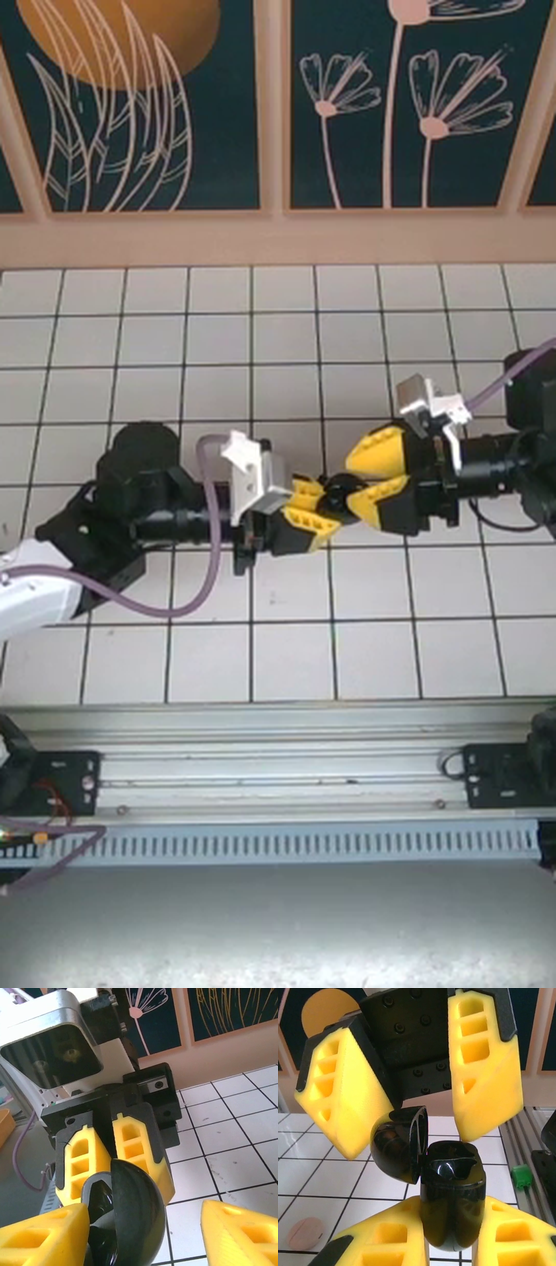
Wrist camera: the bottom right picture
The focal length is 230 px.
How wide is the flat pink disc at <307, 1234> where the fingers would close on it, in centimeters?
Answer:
About 4.8 cm
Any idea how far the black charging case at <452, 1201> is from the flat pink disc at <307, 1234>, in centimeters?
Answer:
About 37.7 cm
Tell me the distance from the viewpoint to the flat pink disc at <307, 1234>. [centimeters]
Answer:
About 34.5 cm
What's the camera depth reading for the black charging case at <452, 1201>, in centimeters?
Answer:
About 6.4 cm
